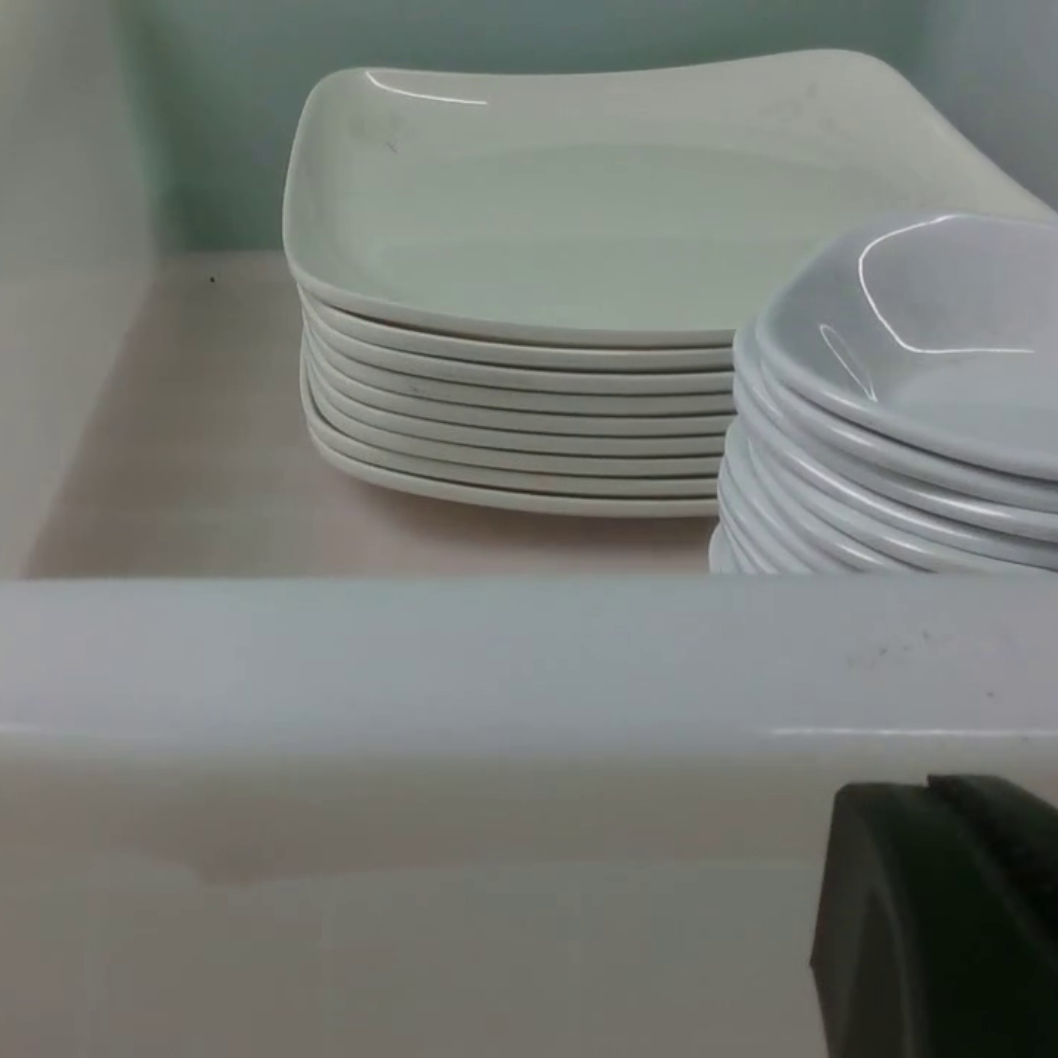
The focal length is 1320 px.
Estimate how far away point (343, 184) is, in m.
0.495
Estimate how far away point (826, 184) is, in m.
0.500
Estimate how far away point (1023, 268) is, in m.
0.334
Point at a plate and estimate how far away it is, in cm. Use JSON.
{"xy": [588, 207], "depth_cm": 50.0}
